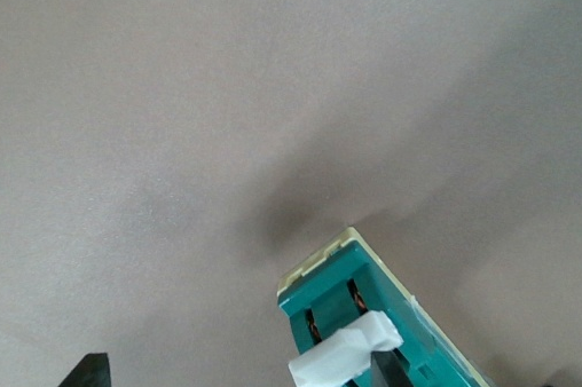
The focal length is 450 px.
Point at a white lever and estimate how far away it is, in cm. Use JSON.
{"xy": [346, 354], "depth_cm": 15.1}
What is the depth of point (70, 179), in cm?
21.5
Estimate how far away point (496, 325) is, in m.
0.21
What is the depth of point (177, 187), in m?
0.21
